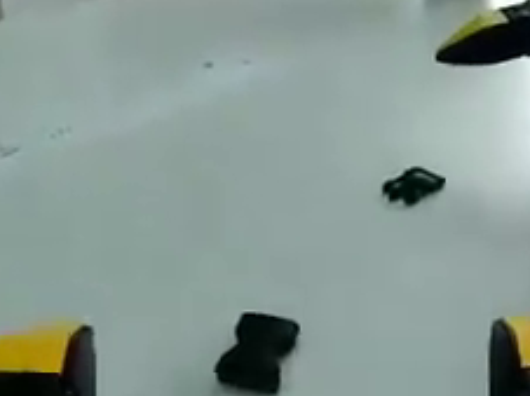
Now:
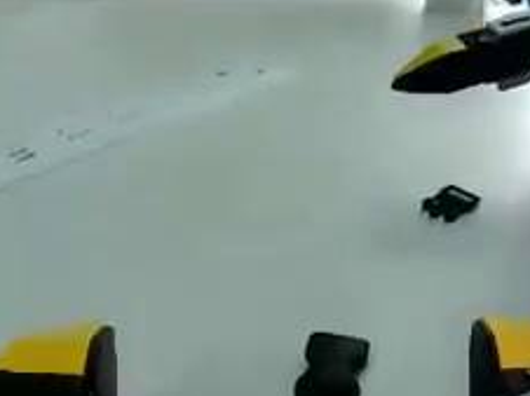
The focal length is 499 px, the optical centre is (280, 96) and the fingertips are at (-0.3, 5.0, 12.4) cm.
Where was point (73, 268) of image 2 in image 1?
[55, 263]
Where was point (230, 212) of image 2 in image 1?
[211, 202]
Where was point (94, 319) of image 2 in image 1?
[74, 318]
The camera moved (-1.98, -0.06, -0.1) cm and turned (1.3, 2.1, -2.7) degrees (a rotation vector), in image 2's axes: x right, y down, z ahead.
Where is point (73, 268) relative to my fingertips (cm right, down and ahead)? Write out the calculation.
In image 1: (55, 263)
Lens distortion: too large to triangulate
Depth by eye ≈ 17.2 cm
Right of the camera ≈ -8.0 cm
Down from the camera ≈ 6.6 cm
Offset = (right, down, depth) - fingertips = (-8.0, 6.6, 17.2) - (-0.3, 5.0, 12.4) = (-7.7, 1.6, 4.8) cm
Between the fingers? no
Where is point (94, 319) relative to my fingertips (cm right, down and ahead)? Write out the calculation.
In image 1: (74, 318)
Lens distortion: too large to triangulate
Depth by eye ≈ 14.8 cm
Right of the camera ≈ -6.3 cm
Down from the camera ≈ 7.6 cm
Offset = (right, down, depth) - fingertips = (-6.3, 7.6, 14.8) - (-0.3, 5.0, 12.4) = (-6.0, 2.6, 2.4) cm
Between the fingers? no
